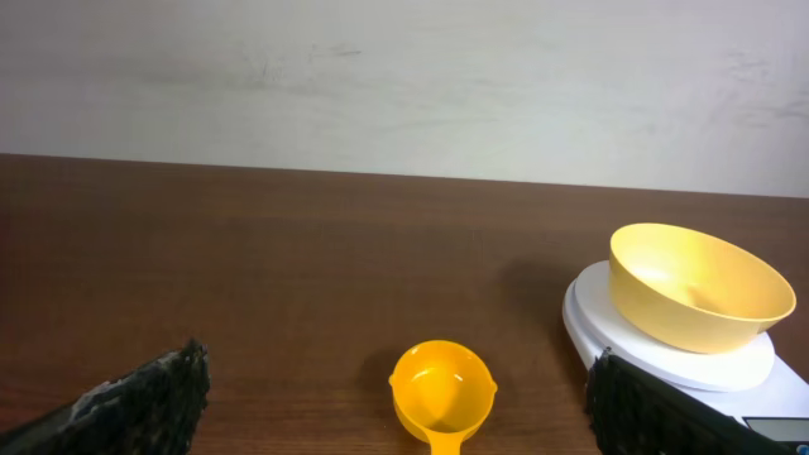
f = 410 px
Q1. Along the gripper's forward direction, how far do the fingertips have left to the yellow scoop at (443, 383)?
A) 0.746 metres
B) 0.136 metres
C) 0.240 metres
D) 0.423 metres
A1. B

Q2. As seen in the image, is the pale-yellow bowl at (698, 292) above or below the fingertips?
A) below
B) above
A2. B

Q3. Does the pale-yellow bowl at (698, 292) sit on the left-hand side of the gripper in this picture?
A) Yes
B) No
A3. B

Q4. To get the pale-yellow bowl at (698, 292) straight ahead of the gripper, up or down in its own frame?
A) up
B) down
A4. B

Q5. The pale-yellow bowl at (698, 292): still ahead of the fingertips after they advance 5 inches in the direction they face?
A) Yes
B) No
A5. A

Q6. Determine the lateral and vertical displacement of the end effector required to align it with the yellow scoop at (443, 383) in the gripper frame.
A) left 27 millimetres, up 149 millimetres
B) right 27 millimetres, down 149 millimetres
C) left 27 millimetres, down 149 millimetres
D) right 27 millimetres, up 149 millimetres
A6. B

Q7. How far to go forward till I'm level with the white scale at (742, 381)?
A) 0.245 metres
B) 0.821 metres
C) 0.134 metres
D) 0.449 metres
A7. C

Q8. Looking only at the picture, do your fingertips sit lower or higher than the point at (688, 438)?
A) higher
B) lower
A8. A

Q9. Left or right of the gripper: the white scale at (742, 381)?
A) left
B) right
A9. B

